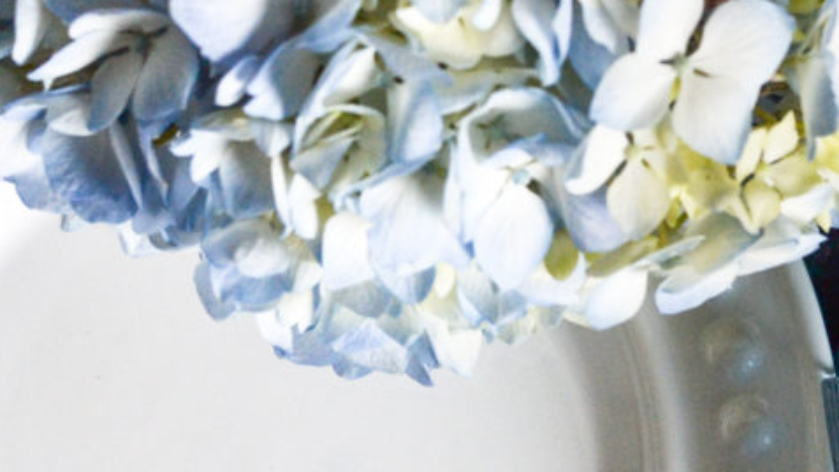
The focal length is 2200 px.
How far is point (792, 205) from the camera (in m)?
0.387
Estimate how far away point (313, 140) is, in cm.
36.8
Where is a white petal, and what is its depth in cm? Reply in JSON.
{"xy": [729, 74], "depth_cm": 36.8}
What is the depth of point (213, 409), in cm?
53.3
